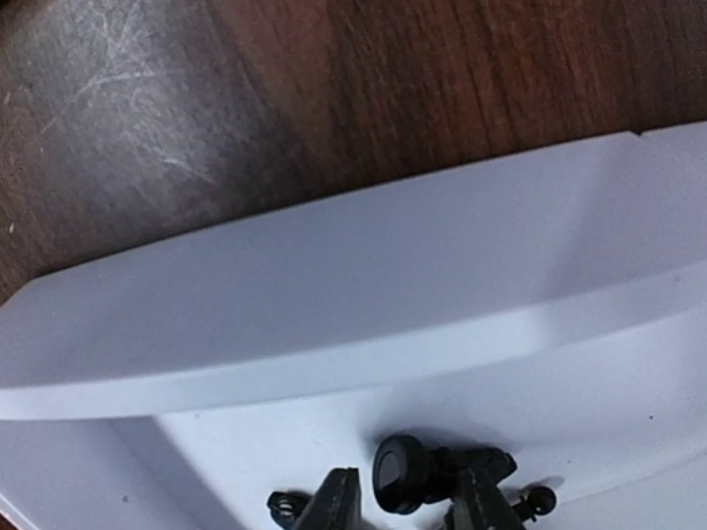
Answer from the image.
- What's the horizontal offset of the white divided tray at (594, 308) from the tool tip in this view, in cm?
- Right by 1.5 cm
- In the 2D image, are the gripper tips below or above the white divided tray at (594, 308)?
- Below
